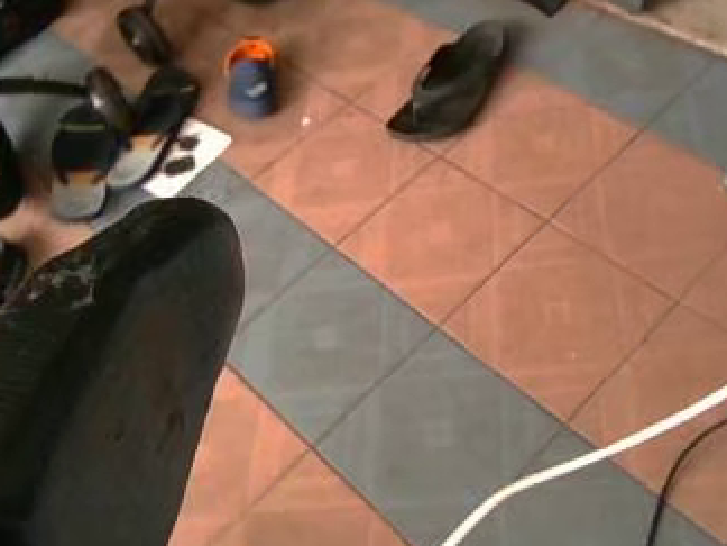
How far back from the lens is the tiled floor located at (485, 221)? About 1097 millimeters from the camera.
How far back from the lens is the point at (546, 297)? About 1017 millimeters from the camera.
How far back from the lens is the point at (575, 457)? About 917 millimeters from the camera.
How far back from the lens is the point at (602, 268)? About 1016 millimeters from the camera.
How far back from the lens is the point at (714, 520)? About 843 millimeters from the camera.
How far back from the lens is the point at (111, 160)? About 1295 millimeters from the camera.
